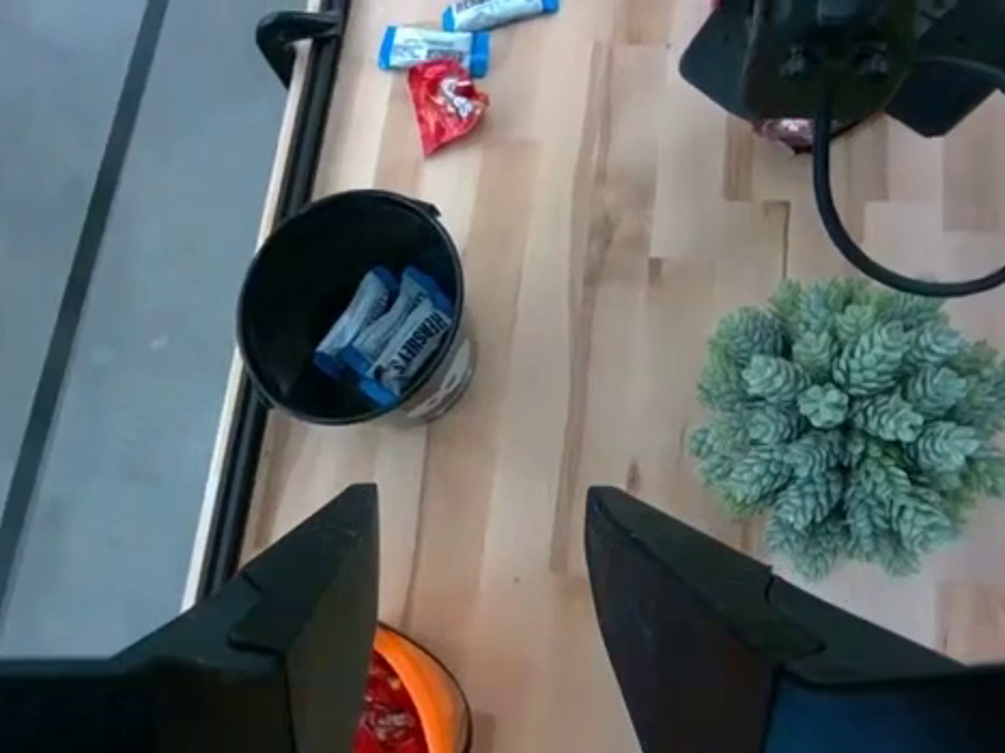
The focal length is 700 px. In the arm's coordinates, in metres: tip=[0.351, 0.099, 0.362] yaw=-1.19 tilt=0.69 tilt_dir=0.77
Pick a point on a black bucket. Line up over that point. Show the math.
Black bucket: pixel (364, 229)
Spot straight below the gripper: (614, 577)
Offset right in the picture ≈ -0.141 m
Offset up in the picture ≈ 0.224 m
Picture right, in the arm's axes = (cos(yaw), sin(yaw)) = (cos(-1.19), sin(-1.19)) = (0.372, -0.928)
Picture up, in the arm's axes = (-sin(yaw), cos(yaw)) = (0.928, 0.372)
Move = offset right · picture right + offset up · picture up = -0.141 · (0.372, -0.928) + 0.224 · (0.928, 0.372) = (0.155, 0.214) m
Target = tip + move = (0.351, 0.099) + (0.155, 0.214) = (0.506, 0.313) m
Length of the move = √(0.155² + 0.214²) = 0.264 m
Lined up already (within 0.02 m)? 0.264 ≥ 0.02, so no
